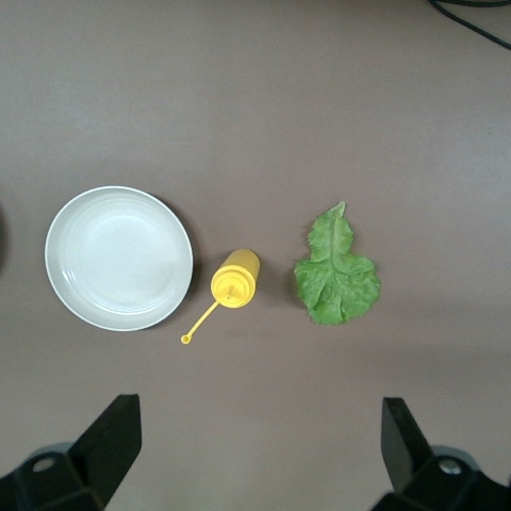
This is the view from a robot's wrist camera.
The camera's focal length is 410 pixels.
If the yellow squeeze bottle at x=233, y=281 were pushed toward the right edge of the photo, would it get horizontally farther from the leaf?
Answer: no
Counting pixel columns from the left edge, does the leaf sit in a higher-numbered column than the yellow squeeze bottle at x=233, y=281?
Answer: yes
